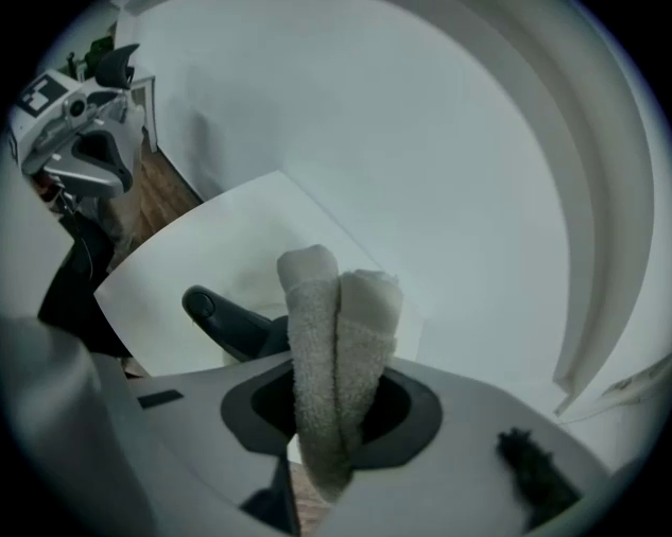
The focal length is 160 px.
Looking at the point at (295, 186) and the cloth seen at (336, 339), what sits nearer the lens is the cloth seen at (336, 339).
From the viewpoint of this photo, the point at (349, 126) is 0.302m away.
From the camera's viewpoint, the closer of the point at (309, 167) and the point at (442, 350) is the point at (309, 167).
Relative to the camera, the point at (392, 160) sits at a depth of 0.309m.
